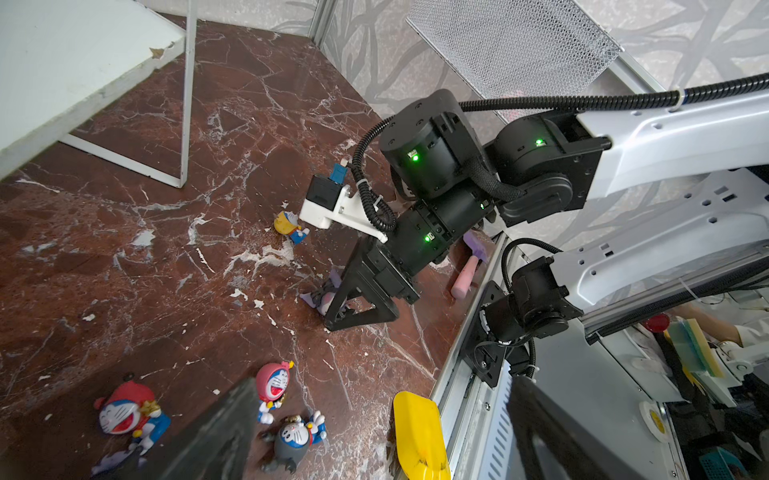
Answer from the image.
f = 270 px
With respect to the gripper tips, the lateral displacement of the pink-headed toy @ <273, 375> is 4 inches to the left.
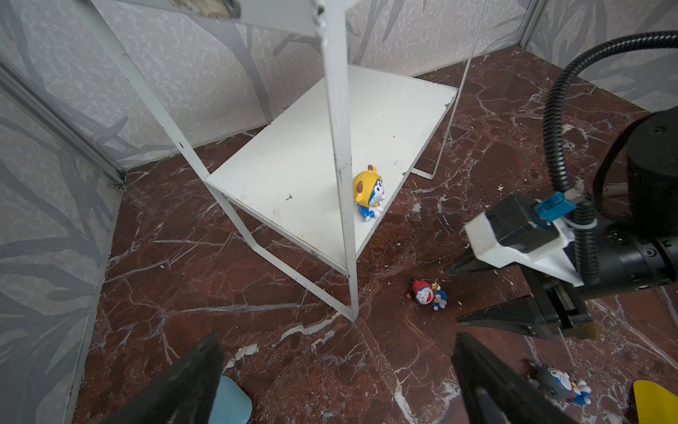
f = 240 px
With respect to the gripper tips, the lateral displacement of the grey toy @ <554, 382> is 9 inches to the right.
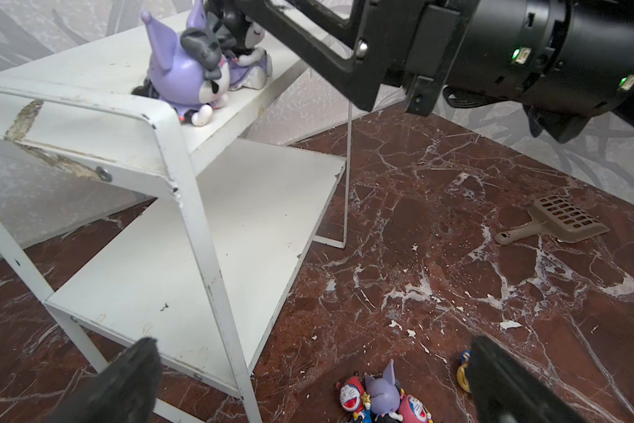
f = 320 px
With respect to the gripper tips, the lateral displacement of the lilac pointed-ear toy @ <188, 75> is 2 inches to the left.
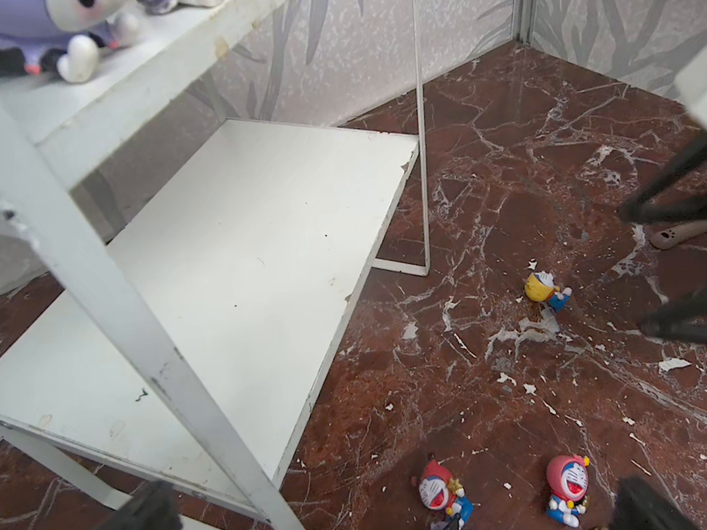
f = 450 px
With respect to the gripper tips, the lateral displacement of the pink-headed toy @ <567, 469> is 5 inches to the right.
